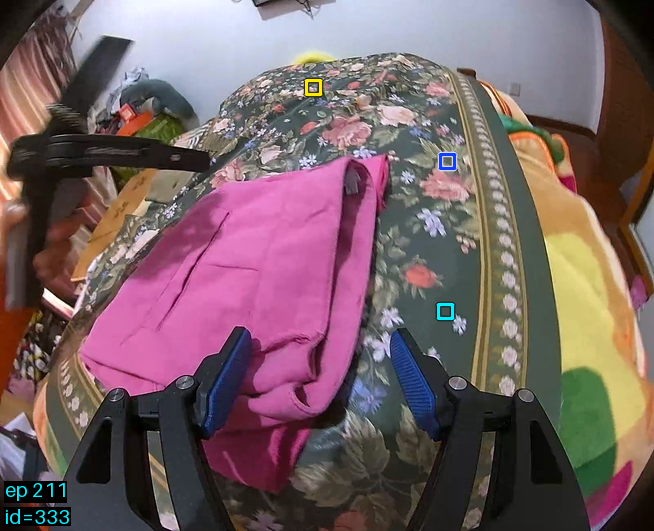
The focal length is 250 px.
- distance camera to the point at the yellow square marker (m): 0.50
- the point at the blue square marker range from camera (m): 0.22
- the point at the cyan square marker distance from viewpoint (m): 0.13
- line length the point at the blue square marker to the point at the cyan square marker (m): 0.18
